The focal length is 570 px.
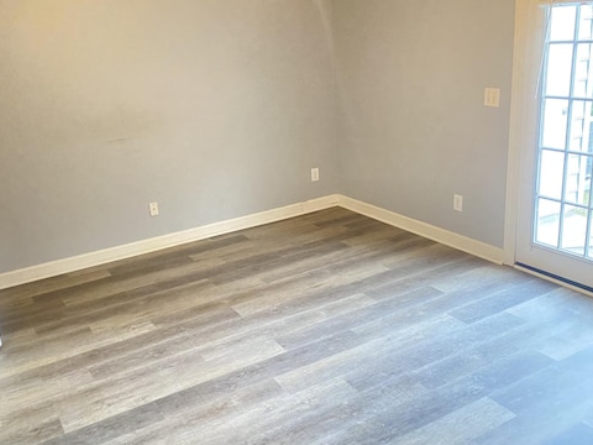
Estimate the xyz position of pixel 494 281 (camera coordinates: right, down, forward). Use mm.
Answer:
(1261, 374, 3672)

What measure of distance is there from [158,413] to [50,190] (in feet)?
6.98

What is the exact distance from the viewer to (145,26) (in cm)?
403

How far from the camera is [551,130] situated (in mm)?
3453

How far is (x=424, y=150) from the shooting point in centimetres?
435

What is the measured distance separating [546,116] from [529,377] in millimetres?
1614

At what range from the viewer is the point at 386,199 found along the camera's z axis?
4.84 m

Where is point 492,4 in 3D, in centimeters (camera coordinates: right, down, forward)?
(121, -135, 357)

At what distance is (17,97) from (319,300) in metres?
2.40

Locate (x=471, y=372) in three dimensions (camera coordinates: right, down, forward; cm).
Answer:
(83, 71, 273)

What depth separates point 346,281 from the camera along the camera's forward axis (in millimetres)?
3780

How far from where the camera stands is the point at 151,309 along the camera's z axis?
3.53 m

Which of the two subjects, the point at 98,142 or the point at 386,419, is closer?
the point at 386,419

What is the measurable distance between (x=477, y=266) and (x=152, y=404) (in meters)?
2.36

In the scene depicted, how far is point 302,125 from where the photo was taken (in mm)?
4967

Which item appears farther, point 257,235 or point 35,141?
point 257,235

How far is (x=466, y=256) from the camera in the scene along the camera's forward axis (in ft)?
13.4

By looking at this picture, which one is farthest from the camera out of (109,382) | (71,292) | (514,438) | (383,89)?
(383,89)

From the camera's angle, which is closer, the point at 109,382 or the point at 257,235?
the point at 109,382

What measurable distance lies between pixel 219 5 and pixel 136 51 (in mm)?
747

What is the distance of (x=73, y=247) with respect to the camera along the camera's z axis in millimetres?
4168

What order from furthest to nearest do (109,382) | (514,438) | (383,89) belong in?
1. (383,89)
2. (109,382)
3. (514,438)

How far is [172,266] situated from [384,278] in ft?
5.10
